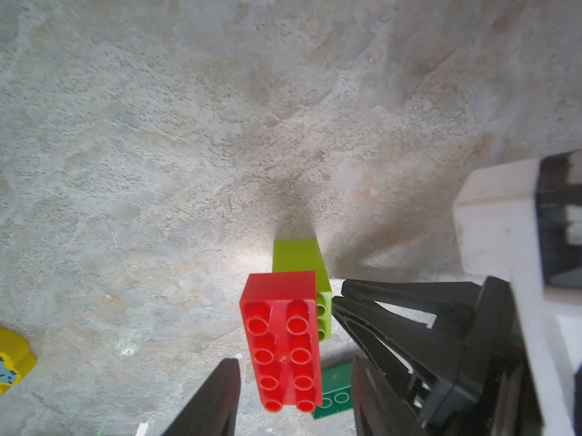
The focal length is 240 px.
**What's the distance to the spot at (394, 92) from the camera position?**
about 0.138 m

**What's the distance to the spot at (152, 50) from the camera position?**
about 0.131 m

**What's the distance to the spot at (467, 332) from the camera position?**
about 0.117 m

**What's the distance to the spot at (433, 257) from the camera position?**
about 0.177 m

